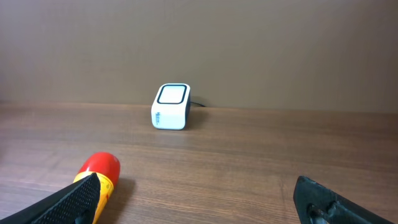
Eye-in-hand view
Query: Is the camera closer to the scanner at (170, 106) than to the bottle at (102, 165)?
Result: No
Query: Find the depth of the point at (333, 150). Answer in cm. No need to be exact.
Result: 41cm
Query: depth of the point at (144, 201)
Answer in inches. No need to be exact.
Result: 13in
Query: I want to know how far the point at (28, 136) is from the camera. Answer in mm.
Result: 534mm
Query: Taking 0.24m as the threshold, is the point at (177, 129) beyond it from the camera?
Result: Yes
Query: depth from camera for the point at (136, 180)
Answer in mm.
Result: 364mm
